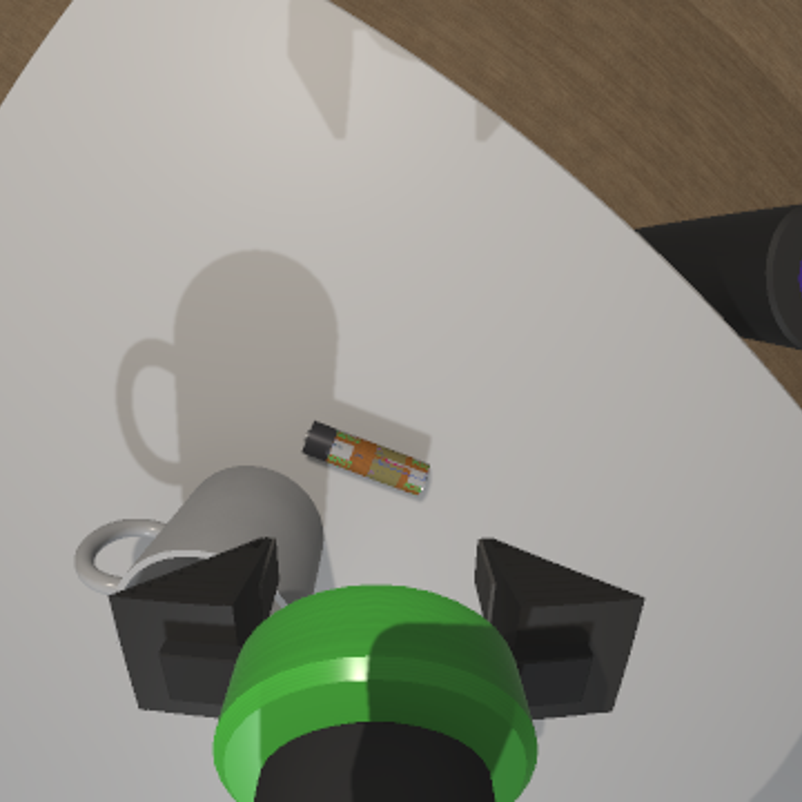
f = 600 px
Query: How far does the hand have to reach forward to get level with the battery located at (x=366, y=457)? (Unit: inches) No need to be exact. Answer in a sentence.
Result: The along-axis distance from the fingertips to the battery located at (x=366, y=457) works out to 5 inches.
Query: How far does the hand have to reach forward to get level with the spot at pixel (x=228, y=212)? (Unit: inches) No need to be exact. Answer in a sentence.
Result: The along-axis distance from the fingertips to the spot at pixel (x=228, y=212) works out to 6 inches.
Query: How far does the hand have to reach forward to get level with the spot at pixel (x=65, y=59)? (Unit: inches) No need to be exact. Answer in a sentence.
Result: The along-axis distance from the fingertips to the spot at pixel (x=65, y=59) works out to 6 inches.
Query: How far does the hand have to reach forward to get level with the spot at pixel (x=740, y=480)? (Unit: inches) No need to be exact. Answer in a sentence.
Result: The along-axis distance from the fingertips to the spot at pixel (x=740, y=480) works out to 6 inches.
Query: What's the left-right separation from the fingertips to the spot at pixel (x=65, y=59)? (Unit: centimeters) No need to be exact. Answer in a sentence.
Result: To line the gripper up with the spot at pixel (x=65, y=59), it needs to move 18 centimeters to the left.
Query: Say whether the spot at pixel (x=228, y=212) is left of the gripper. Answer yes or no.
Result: yes
